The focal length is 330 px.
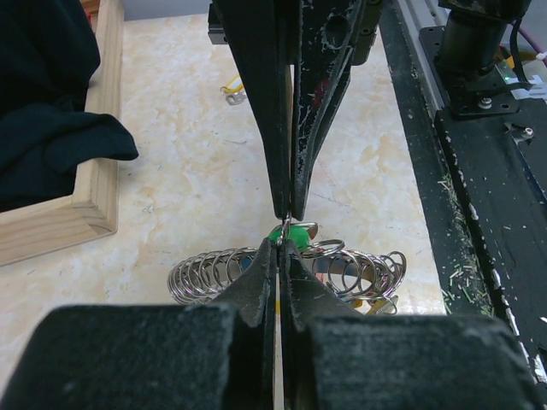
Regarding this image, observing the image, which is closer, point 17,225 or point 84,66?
point 17,225

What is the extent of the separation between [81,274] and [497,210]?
37.4 cm

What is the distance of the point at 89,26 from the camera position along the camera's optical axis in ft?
1.15

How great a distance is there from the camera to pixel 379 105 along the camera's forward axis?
397mm

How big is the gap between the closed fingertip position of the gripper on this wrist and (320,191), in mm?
186

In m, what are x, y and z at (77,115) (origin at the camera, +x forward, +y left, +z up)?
(0.328, 0.199, 0.089)

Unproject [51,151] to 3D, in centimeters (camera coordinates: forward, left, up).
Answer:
(31.0, 21.2, 5.1)

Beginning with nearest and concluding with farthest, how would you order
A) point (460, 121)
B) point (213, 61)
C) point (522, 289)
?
1. point (522, 289)
2. point (460, 121)
3. point (213, 61)

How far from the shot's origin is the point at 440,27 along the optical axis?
0.47 m

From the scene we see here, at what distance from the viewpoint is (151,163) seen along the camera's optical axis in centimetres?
37.8

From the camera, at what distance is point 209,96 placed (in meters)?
0.45

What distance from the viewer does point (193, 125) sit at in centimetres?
41.2

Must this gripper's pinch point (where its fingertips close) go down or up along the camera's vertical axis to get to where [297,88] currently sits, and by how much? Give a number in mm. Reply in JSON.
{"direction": "up", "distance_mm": 60}

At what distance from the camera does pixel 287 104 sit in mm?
122

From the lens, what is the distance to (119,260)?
0.996 ft

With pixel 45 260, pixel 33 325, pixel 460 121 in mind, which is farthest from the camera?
pixel 460 121

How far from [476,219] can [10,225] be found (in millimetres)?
399

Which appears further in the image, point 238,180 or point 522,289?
point 238,180

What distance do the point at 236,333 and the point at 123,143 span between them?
339 mm

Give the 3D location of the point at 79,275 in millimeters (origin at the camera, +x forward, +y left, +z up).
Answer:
(299, 179, -63)

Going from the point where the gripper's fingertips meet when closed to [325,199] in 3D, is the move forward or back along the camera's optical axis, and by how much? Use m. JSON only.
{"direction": "forward", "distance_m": 0.172}

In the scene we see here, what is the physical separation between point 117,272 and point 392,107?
1.125 ft

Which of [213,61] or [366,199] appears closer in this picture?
[366,199]

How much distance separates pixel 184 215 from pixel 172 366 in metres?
0.31

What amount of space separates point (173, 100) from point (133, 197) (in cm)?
16.9

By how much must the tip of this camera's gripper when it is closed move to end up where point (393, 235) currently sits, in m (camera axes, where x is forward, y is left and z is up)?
(0.141, -0.100, -0.007)

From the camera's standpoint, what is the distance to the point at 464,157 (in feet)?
1.09
